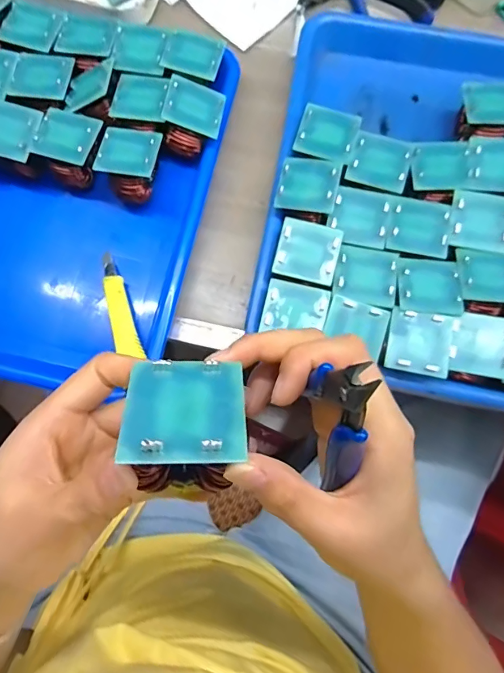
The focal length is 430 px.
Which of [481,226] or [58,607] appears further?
[58,607]

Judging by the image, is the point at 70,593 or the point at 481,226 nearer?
the point at 481,226

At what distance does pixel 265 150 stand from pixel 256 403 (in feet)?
0.994

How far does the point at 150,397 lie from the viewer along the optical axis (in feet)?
0.538

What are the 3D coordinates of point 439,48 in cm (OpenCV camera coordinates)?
(17.5, -26.9, 41.2)

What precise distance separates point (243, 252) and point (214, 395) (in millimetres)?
241

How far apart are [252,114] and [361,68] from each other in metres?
0.115

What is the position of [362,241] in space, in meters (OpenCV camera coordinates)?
(0.085, -0.073, 0.337)

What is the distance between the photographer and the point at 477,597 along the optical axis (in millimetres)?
1225

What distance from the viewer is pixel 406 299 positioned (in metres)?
0.324

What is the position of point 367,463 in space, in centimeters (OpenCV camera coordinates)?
(4.3, 4.8, 16.3)

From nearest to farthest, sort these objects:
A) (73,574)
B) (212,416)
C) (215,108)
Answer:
1. (212,416)
2. (215,108)
3. (73,574)

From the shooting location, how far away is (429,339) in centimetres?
32.0

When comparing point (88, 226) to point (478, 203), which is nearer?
point (478, 203)

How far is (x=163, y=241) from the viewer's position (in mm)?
381

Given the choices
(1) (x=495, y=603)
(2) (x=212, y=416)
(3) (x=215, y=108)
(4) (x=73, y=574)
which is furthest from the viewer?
(1) (x=495, y=603)

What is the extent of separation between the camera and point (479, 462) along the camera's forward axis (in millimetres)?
496

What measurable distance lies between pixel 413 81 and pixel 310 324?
278 mm

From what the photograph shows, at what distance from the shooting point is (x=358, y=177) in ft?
1.148

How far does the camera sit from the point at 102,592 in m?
0.400

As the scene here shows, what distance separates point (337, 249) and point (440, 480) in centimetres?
31.2

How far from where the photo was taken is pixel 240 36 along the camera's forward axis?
434 millimetres

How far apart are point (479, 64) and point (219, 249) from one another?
30.3 centimetres
